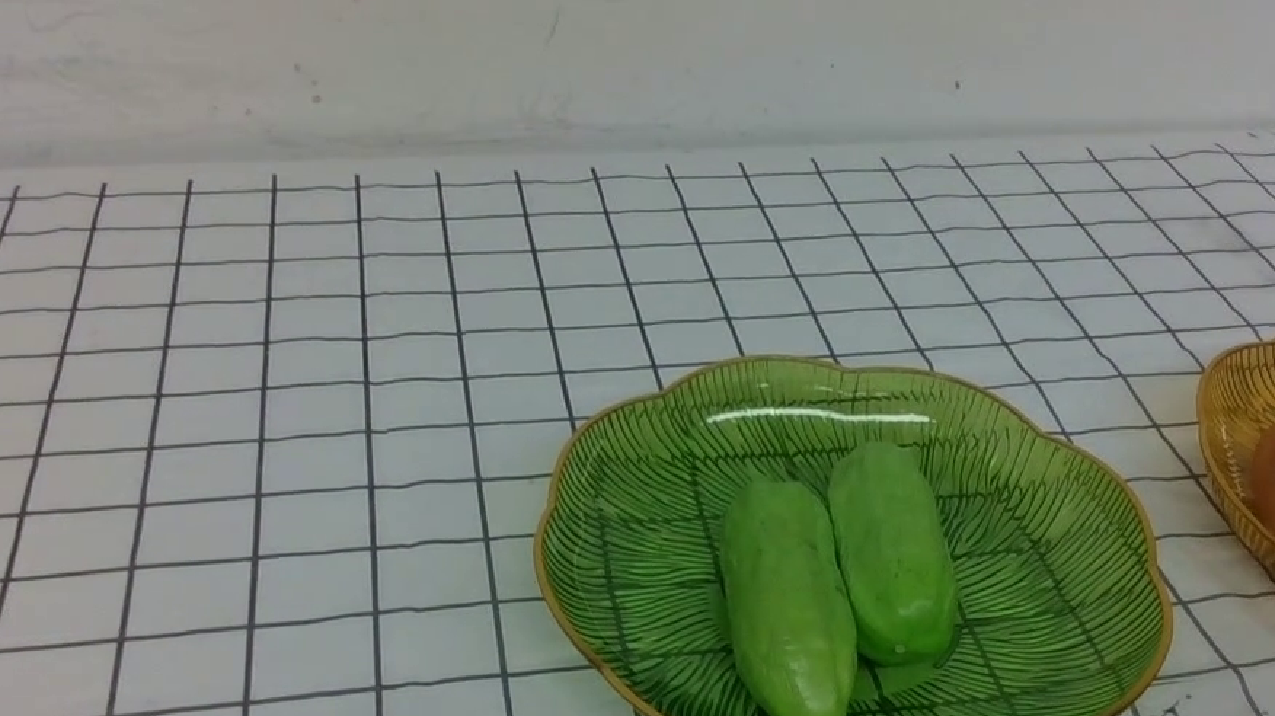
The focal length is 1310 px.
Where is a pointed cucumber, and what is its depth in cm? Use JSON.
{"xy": [788, 607], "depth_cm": 47.6}
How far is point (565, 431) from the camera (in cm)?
61.9
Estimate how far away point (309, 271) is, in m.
0.706
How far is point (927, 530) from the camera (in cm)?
50.8
